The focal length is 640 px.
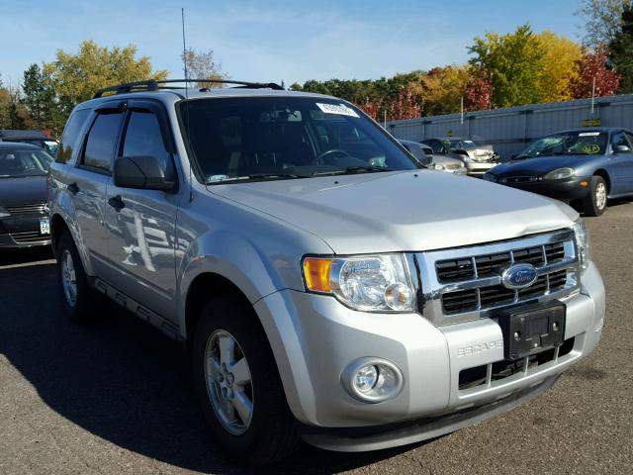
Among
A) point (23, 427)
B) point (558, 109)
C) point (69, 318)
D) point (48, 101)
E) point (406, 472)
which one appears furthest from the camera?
point (48, 101)

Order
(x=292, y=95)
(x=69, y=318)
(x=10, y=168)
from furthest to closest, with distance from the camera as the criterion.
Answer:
(x=10, y=168) > (x=69, y=318) > (x=292, y=95)

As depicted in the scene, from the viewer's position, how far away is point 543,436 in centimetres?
319

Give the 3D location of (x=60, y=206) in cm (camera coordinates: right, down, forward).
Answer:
(-214, -26, 536)

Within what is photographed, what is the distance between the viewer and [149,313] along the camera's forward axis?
3.92 m

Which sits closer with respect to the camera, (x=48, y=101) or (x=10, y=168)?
(x=10, y=168)

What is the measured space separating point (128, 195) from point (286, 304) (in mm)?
1855

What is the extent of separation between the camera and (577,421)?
334 cm

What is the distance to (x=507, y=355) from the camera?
260 cm

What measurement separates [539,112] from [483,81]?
20.8m

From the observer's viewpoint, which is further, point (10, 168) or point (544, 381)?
point (10, 168)

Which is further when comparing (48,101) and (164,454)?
(48,101)

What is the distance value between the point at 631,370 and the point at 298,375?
2555 millimetres

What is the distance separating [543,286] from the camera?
2.82 m

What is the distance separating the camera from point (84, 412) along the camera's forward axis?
3.68m

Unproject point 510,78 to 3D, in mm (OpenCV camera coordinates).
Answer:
(14378, -11744, 47312)

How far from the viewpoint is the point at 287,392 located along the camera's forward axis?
2.56m

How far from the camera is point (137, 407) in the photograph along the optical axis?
373 centimetres

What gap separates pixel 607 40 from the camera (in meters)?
56.1

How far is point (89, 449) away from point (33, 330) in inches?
95.8

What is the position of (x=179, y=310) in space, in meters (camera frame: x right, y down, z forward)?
(-0.72, 0.38, 3.37)

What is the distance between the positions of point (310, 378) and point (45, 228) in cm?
667

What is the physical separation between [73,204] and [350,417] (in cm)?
340
